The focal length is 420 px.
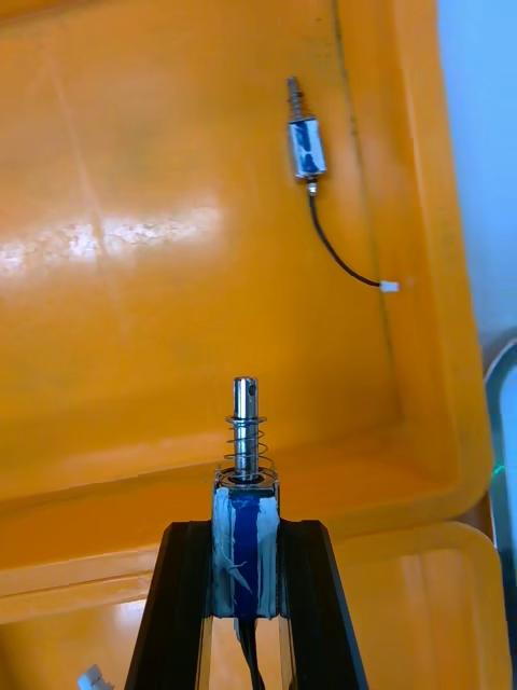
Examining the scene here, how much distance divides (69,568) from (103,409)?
88 mm

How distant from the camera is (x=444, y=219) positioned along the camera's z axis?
0.572 ft

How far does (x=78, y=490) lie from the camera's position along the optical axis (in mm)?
270

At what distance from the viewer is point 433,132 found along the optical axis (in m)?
0.17

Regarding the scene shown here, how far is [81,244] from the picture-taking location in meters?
0.24

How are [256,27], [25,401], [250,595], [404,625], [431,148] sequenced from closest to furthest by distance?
1. [250,595]
2. [431,148]
3. [256,27]
4. [25,401]
5. [404,625]

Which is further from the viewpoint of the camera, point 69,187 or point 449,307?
point 69,187

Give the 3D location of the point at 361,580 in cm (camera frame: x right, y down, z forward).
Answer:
(7.6, 16.4, 28.0)

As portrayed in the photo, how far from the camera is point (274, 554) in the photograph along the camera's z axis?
9.2 cm

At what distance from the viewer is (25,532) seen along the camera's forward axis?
0.24 metres

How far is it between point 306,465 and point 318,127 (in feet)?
0.62

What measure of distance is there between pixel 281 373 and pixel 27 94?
0.21 metres

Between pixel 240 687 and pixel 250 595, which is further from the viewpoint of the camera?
pixel 240 687

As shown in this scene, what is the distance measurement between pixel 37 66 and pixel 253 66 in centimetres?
11.8

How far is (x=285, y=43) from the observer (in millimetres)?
222

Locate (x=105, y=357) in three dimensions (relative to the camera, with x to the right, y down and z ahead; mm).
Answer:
(-86, 14, 256)

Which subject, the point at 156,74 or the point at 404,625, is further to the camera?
the point at 404,625

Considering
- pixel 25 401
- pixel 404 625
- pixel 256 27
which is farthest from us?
pixel 404 625

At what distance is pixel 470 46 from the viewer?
0.22m

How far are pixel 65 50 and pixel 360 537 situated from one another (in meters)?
0.29

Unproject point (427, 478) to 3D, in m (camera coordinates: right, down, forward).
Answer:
(0.089, 0.071, 0.209)

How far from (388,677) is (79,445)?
0.27 metres

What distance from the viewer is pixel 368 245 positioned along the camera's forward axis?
0.24m
